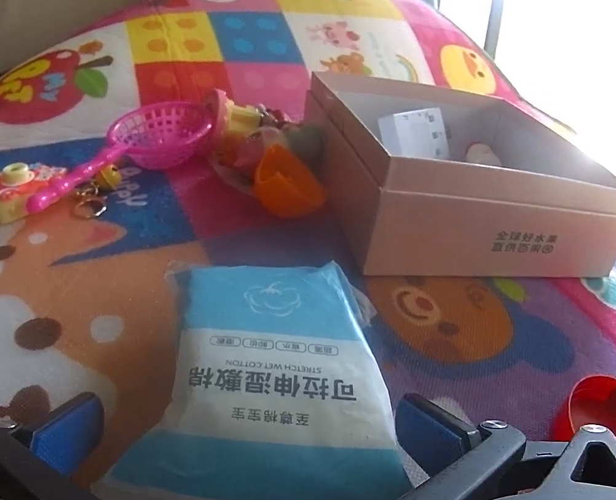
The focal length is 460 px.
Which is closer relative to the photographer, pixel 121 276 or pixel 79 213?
pixel 121 276

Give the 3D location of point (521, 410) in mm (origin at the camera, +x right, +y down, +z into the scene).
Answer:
(98, 69, 182)

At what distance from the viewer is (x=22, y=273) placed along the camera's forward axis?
21.2 cm

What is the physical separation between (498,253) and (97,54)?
0.425 m

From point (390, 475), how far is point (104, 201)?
0.832 feet

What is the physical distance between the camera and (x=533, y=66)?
2443mm

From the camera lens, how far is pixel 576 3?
1.994m

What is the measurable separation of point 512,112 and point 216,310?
1.210 feet

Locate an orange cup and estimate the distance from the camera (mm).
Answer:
[286,181], 268 mm

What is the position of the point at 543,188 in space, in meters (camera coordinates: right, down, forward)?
(0.133, -0.036, 0.234)

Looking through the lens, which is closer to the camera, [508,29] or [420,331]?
[420,331]

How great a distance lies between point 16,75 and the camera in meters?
0.392

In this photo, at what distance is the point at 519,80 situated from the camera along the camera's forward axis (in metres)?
2.572

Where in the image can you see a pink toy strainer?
(154, 138)

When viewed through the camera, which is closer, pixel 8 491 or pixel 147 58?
pixel 8 491

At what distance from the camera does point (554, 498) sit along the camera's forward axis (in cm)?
5.9

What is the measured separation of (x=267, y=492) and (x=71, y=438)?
0.175 ft

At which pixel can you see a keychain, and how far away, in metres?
[93,203], 0.282 metres

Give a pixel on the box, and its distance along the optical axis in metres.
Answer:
(462, 175), 0.222 metres

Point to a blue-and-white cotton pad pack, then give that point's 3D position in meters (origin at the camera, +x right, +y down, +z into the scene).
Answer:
(277, 371), at (-0.008, 0.034, 0.127)

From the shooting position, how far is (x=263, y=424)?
0.115m

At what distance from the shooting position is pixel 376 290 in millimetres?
239
